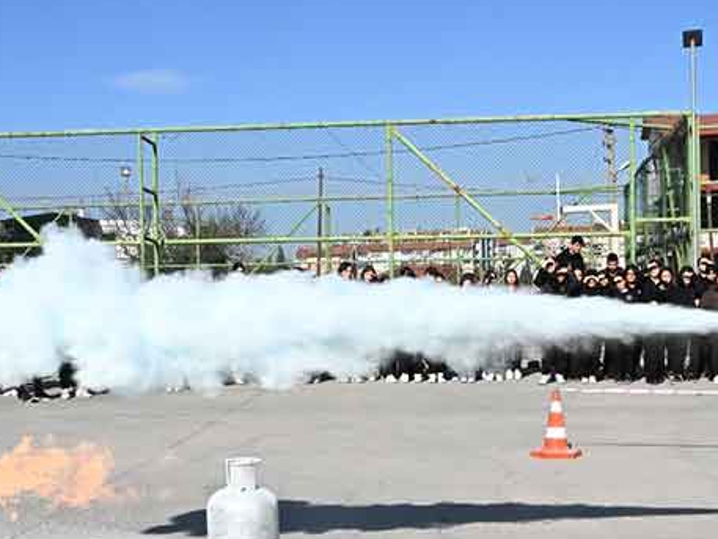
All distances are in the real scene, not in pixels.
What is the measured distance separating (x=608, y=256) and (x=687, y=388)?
289 cm

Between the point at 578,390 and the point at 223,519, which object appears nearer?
the point at 223,519

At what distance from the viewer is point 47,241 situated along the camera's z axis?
28.2 ft

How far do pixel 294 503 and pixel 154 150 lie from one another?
12.8 metres

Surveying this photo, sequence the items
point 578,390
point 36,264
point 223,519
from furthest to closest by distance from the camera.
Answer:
point 578,390 → point 36,264 → point 223,519

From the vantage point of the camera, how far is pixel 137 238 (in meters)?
20.9

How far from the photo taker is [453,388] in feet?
59.6

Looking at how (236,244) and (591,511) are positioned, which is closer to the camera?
(591,511)

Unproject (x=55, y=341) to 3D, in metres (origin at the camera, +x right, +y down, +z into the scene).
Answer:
(-2.11, 0.51, 8.30)

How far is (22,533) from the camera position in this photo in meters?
8.07

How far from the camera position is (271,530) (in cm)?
618

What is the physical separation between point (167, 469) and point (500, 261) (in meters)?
10.2

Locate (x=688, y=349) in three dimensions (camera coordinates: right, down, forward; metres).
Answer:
(5.63, 1.37, 20.24)

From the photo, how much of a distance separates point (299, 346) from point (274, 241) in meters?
11.7

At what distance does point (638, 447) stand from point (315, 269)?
9366mm

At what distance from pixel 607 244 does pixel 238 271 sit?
39.8 ft

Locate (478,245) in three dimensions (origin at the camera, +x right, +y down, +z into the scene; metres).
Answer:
(1.99, -0.38, 19.95)

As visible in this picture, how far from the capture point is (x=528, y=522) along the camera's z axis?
8.14 metres

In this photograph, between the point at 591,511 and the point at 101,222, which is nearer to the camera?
the point at 591,511

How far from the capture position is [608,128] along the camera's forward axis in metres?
19.7

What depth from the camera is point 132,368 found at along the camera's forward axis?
8318 millimetres

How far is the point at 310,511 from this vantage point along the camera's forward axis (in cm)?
869

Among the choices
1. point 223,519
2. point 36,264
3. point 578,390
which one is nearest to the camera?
point 223,519
